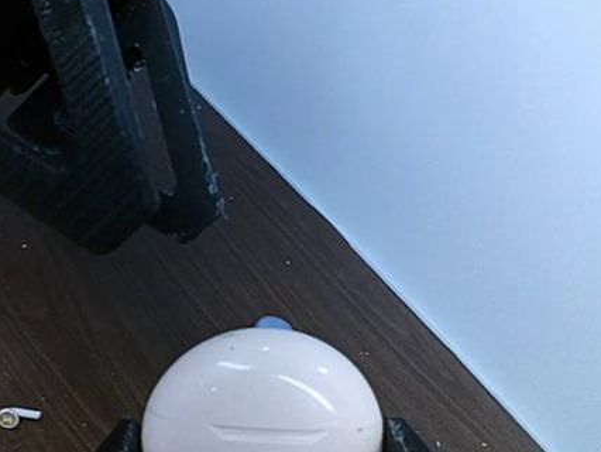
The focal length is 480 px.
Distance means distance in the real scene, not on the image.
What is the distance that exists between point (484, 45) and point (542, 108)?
0.349ft

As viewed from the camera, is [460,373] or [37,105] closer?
[37,105]

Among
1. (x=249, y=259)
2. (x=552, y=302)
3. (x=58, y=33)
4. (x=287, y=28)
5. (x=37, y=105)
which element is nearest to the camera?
(x=58, y=33)

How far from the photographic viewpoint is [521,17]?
20.21 inches

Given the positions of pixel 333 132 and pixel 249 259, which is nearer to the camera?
pixel 249 259

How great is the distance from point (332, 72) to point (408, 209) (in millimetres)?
222

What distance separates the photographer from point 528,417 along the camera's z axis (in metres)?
0.62

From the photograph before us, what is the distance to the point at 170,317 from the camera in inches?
16.63

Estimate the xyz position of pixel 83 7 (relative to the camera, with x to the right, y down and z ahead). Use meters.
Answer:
(-0.033, -0.034, 0.064)

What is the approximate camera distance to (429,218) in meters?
0.64

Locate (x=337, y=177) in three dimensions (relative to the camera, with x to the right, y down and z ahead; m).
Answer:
(0.055, -0.071, 0.699)

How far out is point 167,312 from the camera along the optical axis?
426 millimetres

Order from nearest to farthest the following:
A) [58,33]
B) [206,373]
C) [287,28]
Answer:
[58,33], [206,373], [287,28]

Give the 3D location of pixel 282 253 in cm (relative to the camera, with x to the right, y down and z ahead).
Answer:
(-2.1, 3.3, 58.4)

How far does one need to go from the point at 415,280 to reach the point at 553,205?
222mm

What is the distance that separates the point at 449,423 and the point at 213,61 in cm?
65.4

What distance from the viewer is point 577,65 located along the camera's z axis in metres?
0.49

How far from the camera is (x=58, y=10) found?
63mm

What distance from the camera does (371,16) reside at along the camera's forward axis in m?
0.61

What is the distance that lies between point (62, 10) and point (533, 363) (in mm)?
695

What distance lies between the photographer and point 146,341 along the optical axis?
1.280 feet

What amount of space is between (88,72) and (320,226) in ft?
2.02

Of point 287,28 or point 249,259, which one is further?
point 287,28
